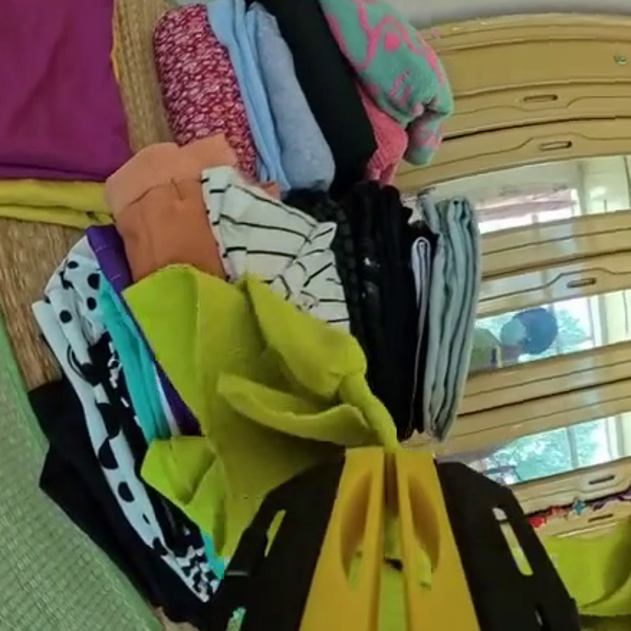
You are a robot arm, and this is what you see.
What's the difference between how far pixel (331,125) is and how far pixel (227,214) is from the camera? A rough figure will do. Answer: Pixel (331,125) is 33cm farther back.
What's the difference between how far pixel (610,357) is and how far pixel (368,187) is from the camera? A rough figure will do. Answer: Pixel (610,357) is 28cm farther back.
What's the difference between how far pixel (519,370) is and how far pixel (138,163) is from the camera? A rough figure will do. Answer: Pixel (519,370) is 74cm farther back.
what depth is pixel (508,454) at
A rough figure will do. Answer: Approximately 104cm.
